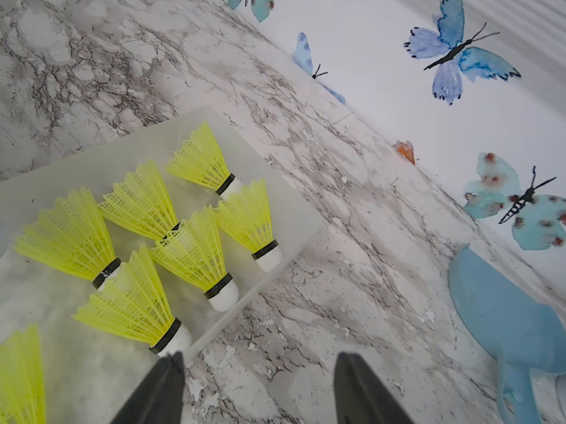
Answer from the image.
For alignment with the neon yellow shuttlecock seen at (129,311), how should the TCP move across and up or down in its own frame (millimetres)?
Left 79 millimetres; down 66 millimetres.
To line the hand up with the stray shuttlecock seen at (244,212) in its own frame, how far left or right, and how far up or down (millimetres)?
Left 8 millimetres; down 53 millimetres.
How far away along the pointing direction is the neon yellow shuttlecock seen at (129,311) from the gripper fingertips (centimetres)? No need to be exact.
About 9 centimetres.
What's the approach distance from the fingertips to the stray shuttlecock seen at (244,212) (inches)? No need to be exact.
About 7 inches.
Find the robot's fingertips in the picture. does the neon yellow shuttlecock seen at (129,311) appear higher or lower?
Higher.
